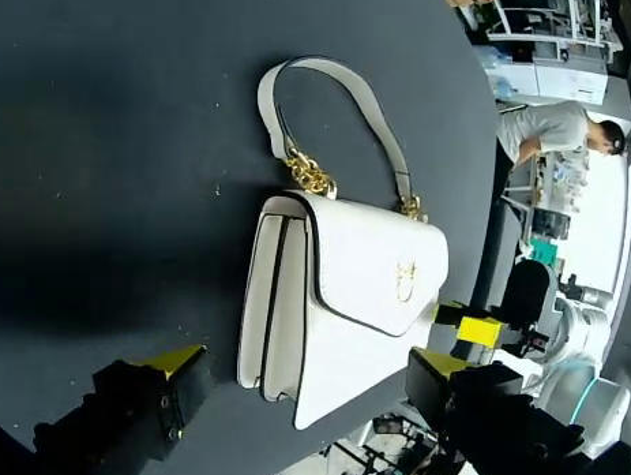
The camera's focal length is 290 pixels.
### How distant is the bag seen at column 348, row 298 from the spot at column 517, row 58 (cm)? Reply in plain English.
Straight-line distance, the spot at column 517, row 58 to the bag seen at column 348, row 298: 404.0cm.

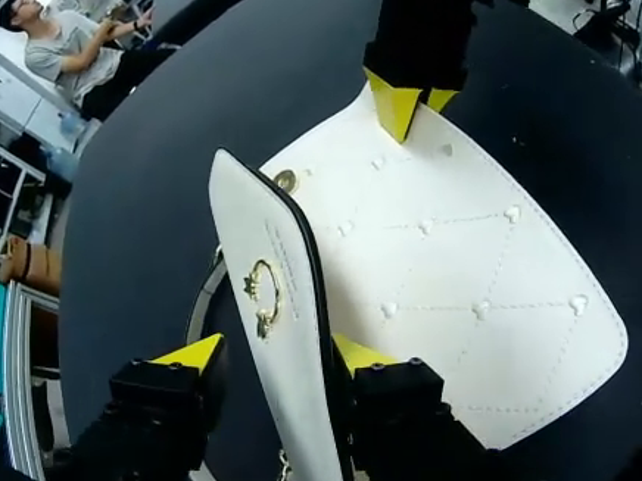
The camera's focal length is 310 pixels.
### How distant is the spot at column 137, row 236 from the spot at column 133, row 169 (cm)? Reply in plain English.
Straight-line distance, the spot at column 133, row 169 to the spot at column 137, row 236: 12.7cm.

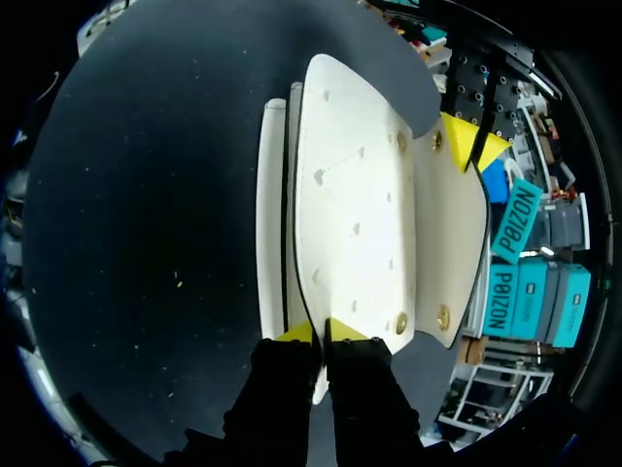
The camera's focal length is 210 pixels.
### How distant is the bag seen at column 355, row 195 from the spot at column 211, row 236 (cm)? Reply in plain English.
Straight-line distance, the spot at column 211, row 236 to the bag seen at column 355, row 195: 9.1cm.

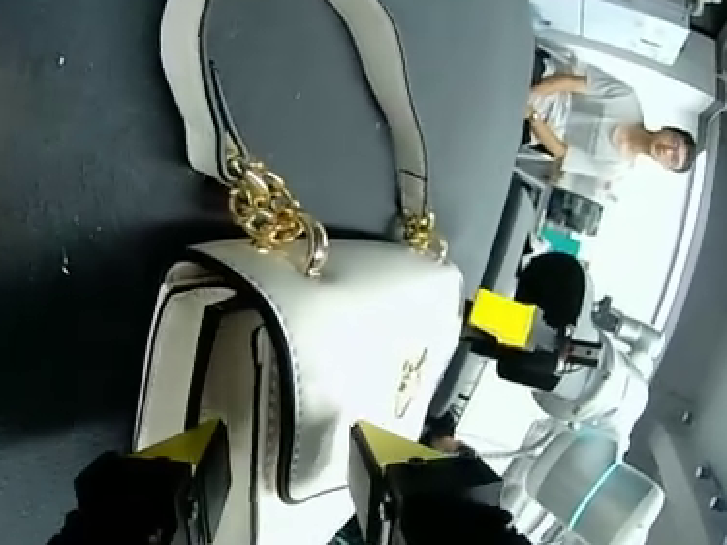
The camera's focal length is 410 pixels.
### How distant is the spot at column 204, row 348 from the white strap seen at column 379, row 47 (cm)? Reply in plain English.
Straight-line distance, the white strap seen at column 379, row 47 to the spot at column 204, row 348: 12.8cm.

